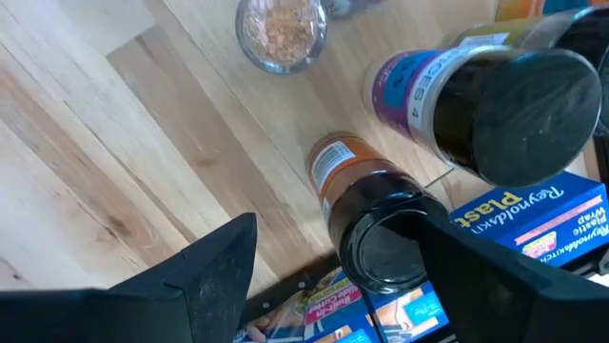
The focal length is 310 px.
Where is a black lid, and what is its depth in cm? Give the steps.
Pixel: (538, 106)
Edges: (535, 51), (535, 183)
Size in pixels = 183 − 51 = 132 px
Physical size ≈ 4.2 cm
Depth = focal length × physical size ÷ size in pixels = 310 × 4.2 ÷ 132 = 9.9 cm
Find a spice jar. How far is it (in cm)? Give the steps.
Pixel: (282, 29)
Edges: (237, 37), (325, 37)
Size in pixels = 325 − 237 = 88 px
Physical size ≈ 3.7 cm
Depth = focal length × physical size ÷ size in pixels = 310 × 3.7 ÷ 88 = 13.0 cm
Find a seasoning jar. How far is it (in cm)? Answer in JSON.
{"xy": [496, 104], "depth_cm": 9.2}
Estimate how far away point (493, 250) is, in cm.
7.6
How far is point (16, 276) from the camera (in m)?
0.256
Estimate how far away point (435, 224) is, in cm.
9.4
